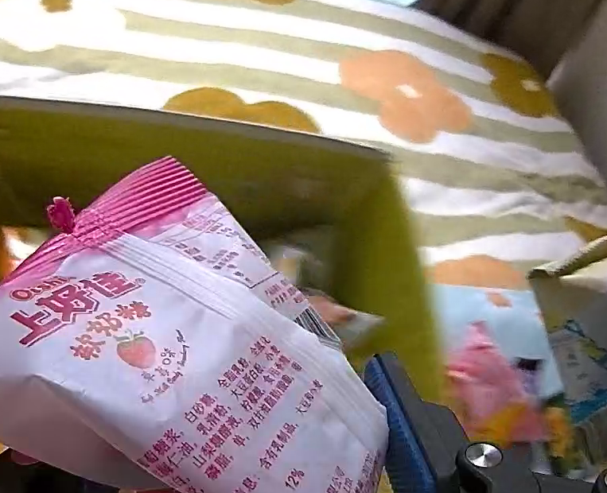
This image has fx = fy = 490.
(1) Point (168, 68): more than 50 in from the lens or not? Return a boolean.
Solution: False
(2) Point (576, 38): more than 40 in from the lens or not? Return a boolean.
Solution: True
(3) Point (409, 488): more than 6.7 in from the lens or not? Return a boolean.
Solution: False
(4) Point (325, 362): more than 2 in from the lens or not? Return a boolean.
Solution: True
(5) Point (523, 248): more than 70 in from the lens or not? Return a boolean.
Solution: False
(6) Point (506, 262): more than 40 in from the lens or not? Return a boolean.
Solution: False
